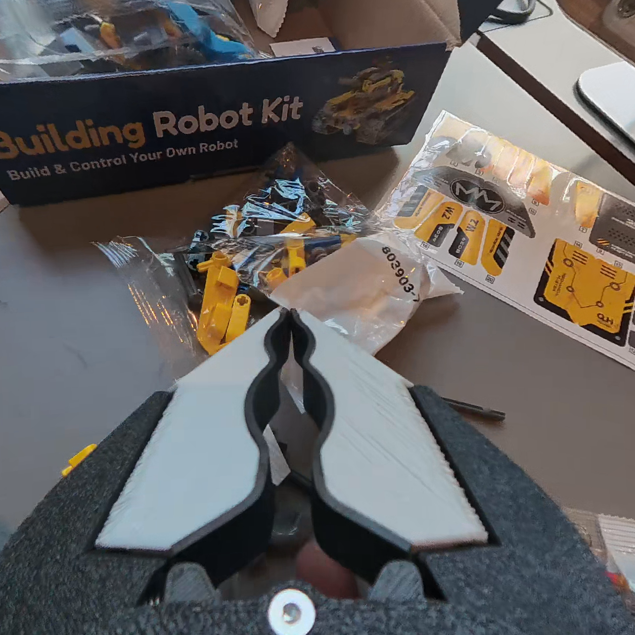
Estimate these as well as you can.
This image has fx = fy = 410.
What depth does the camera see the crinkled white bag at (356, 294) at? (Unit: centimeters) Around 17 cm.
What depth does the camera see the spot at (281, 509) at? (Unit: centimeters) Around 15 cm.
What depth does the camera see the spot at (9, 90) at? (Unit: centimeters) Around 16 cm.
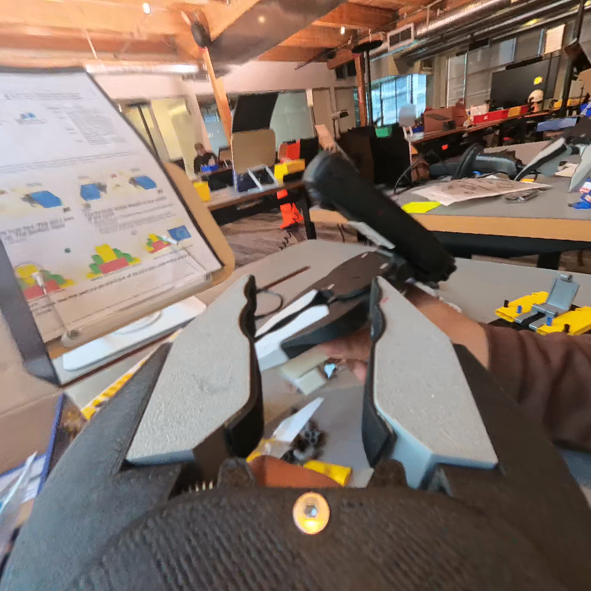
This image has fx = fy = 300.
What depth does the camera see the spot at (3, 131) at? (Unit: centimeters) Around 45 cm.
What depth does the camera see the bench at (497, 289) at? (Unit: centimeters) Around 43 cm.
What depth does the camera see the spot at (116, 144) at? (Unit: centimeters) Around 51 cm.
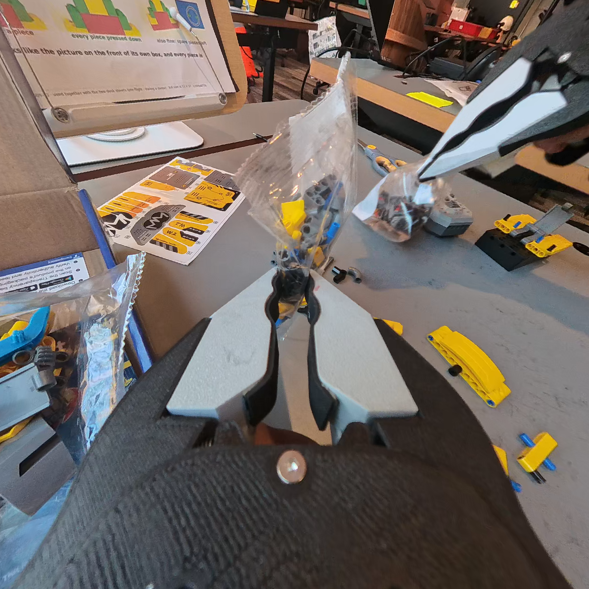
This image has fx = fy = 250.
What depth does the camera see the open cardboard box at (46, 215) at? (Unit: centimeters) Around 20 cm.
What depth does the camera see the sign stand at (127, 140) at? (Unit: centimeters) Around 37 cm.
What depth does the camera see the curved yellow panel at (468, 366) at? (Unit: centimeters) Around 21 cm.
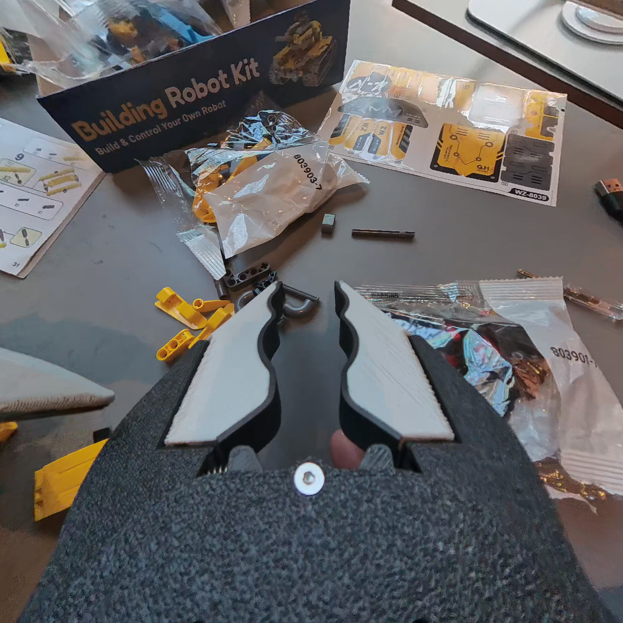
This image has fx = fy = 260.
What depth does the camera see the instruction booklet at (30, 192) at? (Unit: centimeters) Around 22 cm.
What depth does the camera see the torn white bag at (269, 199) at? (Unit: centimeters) Around 17 cm.
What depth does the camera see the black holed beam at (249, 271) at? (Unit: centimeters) Around 18 cm.
